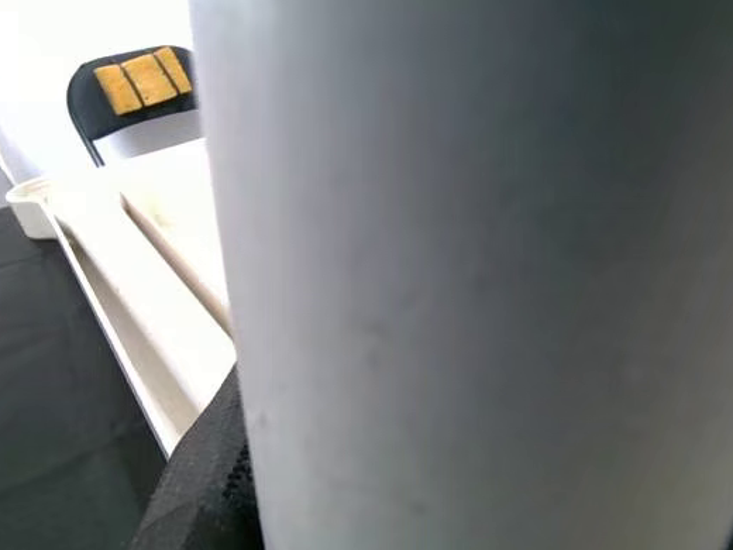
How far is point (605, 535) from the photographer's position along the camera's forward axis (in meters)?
0.059

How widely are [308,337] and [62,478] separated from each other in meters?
0.284

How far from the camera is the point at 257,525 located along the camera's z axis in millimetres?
69

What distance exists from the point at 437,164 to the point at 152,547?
2.03 inches

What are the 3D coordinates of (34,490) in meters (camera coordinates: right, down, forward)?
(-0.159, 0.103, 0.281)

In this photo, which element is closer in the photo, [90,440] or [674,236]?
[674,236]

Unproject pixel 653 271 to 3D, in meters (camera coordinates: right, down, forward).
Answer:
(0.024, 0.000, 0.046)

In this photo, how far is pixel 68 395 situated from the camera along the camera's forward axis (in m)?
0.332

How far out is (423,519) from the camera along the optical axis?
0.195 feet

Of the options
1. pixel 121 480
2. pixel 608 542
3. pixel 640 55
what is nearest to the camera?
pixel 640 55

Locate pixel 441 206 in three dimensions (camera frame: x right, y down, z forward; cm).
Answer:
(0.6, -0.6, 4.5)

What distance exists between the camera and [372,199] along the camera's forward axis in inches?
1.83

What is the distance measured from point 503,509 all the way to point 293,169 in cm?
3.9

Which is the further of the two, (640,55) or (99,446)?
(99,446)

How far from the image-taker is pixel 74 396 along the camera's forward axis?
330mm

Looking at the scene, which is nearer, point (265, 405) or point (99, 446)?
point (265, 405)

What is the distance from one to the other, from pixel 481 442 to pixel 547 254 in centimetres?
2.0

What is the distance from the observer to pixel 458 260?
0.047 meters

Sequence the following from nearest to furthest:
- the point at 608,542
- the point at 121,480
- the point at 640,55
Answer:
the point at 640,55
the point at 608,542
the point at 121,480

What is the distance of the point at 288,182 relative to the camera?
50 mm

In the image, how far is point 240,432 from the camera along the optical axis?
7.2 cm
